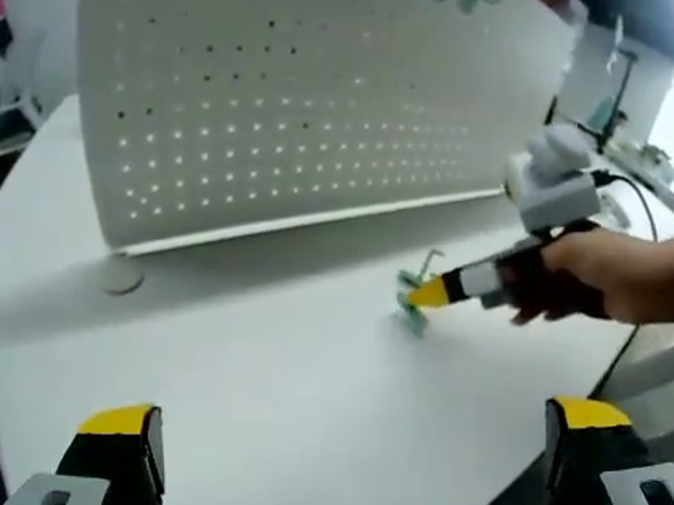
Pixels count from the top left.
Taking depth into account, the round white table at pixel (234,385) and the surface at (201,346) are 46 mm apart.
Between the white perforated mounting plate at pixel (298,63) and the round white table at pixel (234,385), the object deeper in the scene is the white perforated mounting plate.
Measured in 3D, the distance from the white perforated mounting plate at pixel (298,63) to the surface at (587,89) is 5608 mm.
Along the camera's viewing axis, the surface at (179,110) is 258 mm out.
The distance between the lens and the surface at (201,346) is 264 mm.
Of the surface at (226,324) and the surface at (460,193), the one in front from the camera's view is the surface at (226,324).
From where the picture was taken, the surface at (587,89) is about 3695 mm away.
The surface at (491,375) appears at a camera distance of 289 mm.
